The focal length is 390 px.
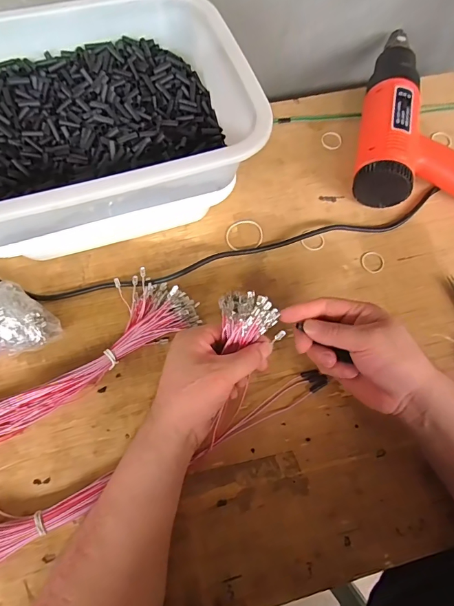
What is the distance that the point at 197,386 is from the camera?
335mm

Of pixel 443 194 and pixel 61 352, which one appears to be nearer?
pixel 61 352

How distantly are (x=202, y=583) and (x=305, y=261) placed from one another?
369 mm

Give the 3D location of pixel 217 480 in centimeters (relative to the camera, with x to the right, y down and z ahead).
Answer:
(-1.0, 18.5, 39.3)

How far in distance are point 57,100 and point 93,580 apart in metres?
0.449

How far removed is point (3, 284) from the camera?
1.362 feet

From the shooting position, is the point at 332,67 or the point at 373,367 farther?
the point at 332,67

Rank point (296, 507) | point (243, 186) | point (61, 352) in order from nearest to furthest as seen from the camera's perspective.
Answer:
point (296, 507)
point (61, 352)
point (243, 186)

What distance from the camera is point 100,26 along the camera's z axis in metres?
0.447

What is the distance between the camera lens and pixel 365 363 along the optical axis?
355 mm

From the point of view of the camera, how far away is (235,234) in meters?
0.505

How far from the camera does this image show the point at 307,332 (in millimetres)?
389

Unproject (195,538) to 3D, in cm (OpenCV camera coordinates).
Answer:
(-3.1, 23.4, 37.0)

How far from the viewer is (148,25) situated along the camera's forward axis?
45.1cm

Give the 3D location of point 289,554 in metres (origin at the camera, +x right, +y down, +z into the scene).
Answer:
(0.062, 0.250, 0.369)

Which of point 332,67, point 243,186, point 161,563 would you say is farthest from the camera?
point 332,67

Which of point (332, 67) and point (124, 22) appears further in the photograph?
point (332, 67)

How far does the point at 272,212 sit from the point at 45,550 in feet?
1.496

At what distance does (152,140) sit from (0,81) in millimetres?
168

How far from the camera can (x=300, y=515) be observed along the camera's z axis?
1.250 ft

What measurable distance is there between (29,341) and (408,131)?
1.624ft

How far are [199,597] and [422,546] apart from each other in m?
0.227

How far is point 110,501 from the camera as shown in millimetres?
317
